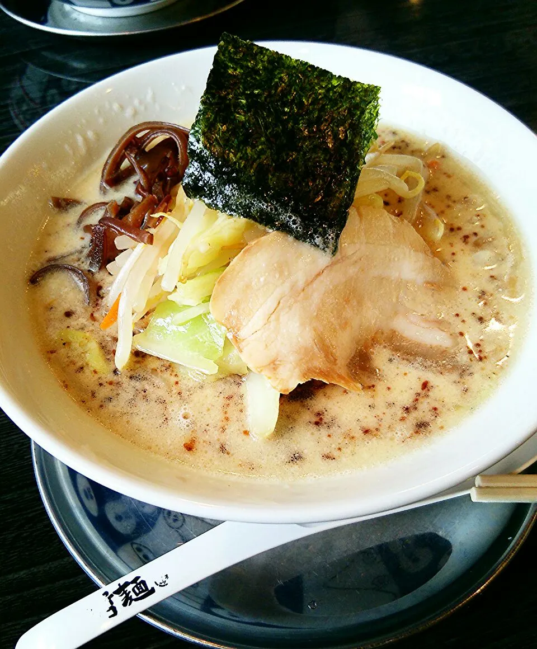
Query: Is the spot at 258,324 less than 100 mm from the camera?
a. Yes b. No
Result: b
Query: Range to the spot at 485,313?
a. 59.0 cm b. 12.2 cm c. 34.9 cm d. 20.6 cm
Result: c
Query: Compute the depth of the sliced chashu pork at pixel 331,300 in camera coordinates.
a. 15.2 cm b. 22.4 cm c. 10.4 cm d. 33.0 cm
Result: d
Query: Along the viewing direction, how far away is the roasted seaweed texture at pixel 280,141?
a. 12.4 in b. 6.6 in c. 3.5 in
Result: a
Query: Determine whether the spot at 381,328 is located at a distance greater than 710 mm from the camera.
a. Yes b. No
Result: b
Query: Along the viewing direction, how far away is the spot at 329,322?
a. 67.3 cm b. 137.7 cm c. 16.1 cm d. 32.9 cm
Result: d
